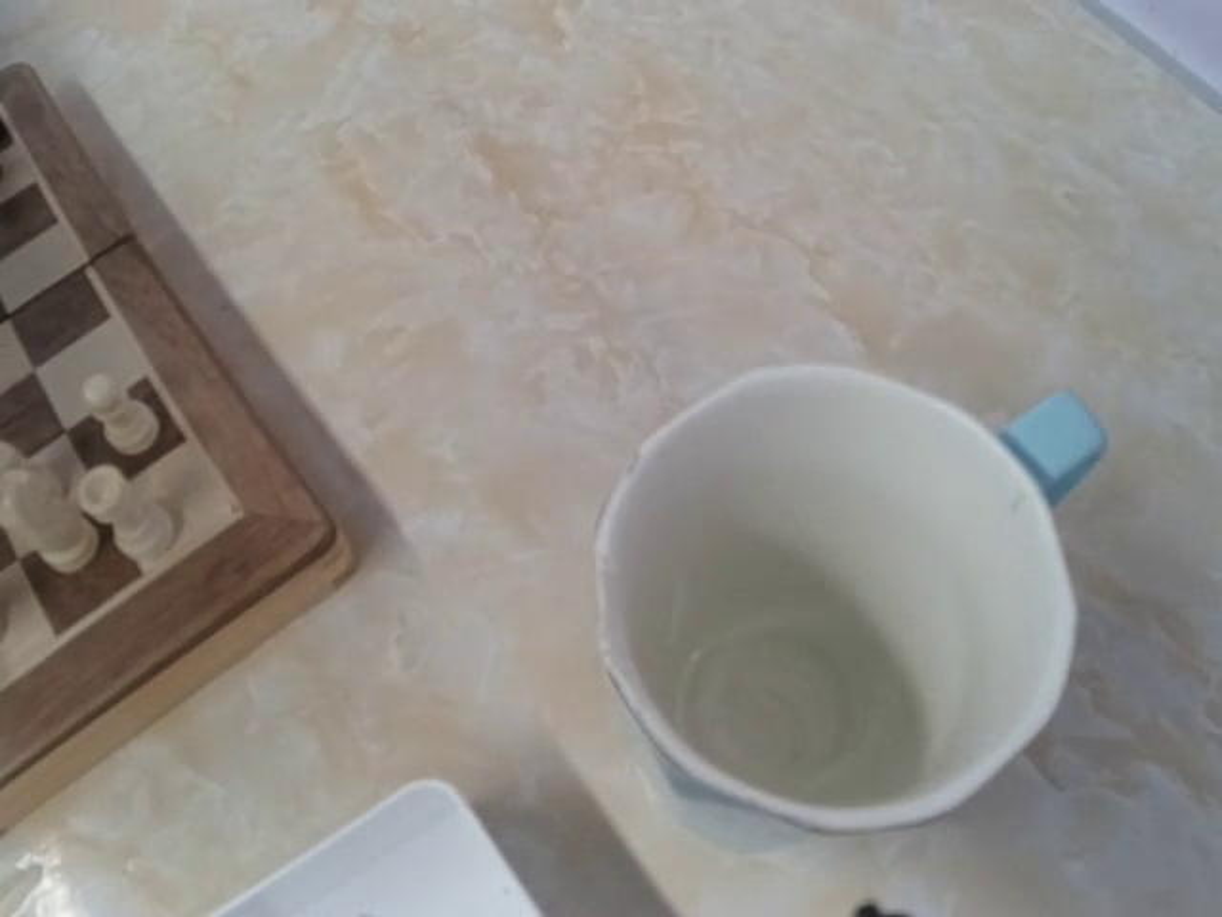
Before I pick it up, is the light-blue mug wider than 4 centimetres?
yes
I need the actual distance from the light-blue mug near (837, 612) to the white tray near (417, 858), not the on-screen one. In centimeters, please. A rough figure will do. Digits only.
13
Guess how far the light-blue mug is from the lens. In centimeters, please. A rough figure will do. Digits only.
24
